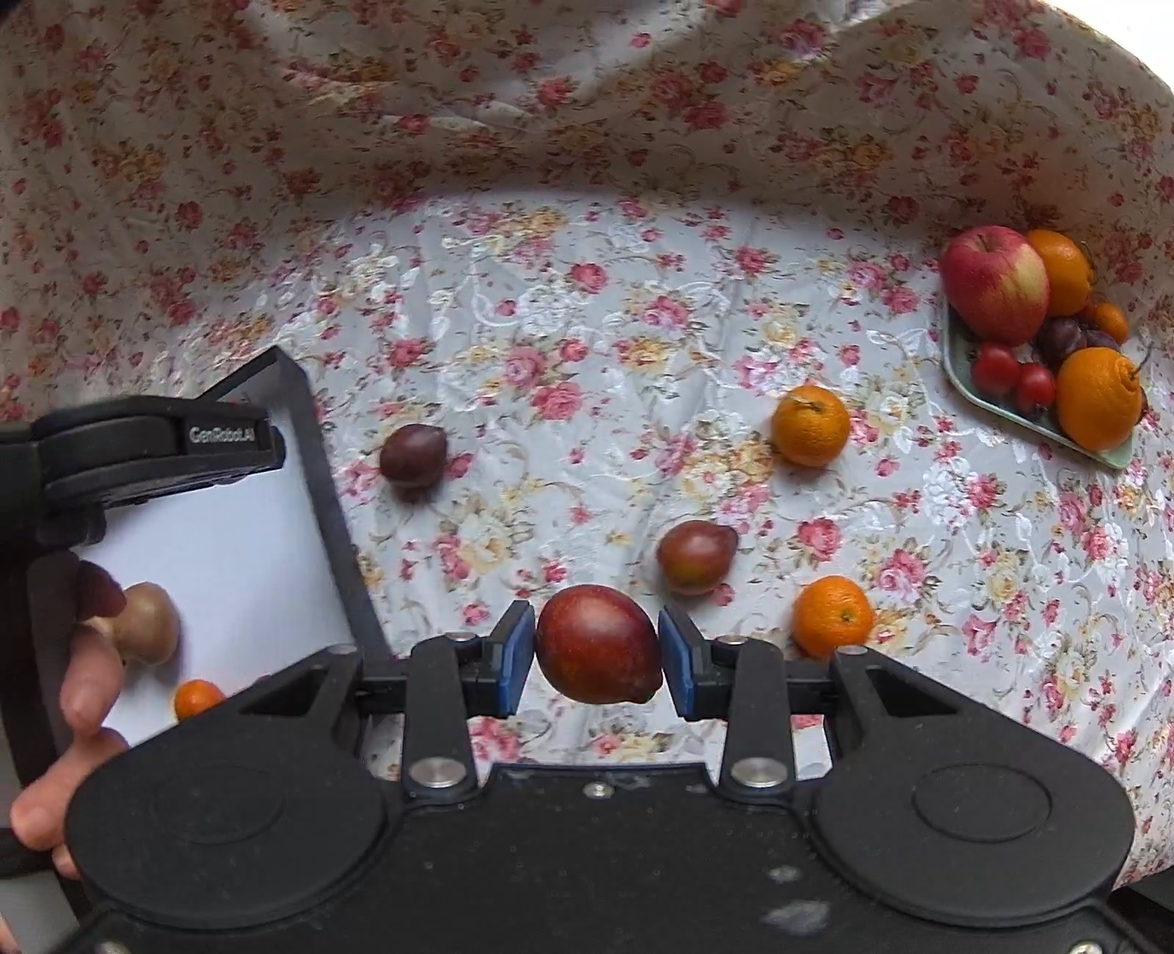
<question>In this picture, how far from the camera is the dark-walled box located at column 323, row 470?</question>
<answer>28.3 cm</answer>
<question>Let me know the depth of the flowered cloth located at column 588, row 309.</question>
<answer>32.3 cm</answer>
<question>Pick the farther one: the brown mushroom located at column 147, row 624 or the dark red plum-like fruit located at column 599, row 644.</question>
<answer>the brown mushroom</answer>
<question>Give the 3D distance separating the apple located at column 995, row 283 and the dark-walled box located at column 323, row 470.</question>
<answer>40.6 cm</answer>
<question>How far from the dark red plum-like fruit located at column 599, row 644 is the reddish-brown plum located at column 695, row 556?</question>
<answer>13.6 cm</answer>
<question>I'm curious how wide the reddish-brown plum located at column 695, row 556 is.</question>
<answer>3.5 cm</answer>
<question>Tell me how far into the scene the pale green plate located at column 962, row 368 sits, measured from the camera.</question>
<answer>29.3 cm</answer>
